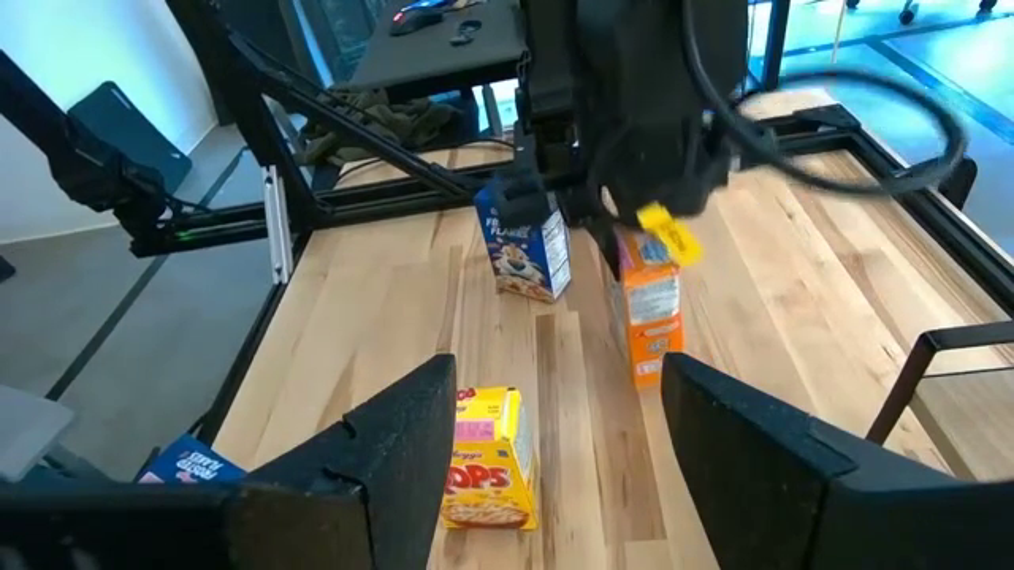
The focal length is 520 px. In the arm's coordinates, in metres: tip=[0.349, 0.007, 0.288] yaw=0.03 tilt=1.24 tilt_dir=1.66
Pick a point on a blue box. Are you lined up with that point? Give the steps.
Blue box: at (529, 247)
Going straight down, the gripper lands: below the image
Gap right in the image ≈ -0.035 m
Gap up in the image ≈ 0.338 m
Image right, in the arm's axes = (cos(yaw), sin(yaw)) = (cos(0.03), sin(0.03)) = (1.000, 0.030)
Image up, in the arm's axes = (-sin(yaw), cos(yaw)) = (-0.030, 1.000)
Move = gap right × image right + gap up × image up = -0.035 × (1.000, 0.030) + 0.338 × (-0.030, 1.000) = (-0.045, 0.337) m
New position = tip + move = (0.349, 0.007) + (-0.045, 0.337) = (0.304, 0.344) m
Distance to move = √((-0.045)² + 0.337²) = 0.340 m
Lined up (within 0.02 m)? 0.340 ≥ 0.02, so no
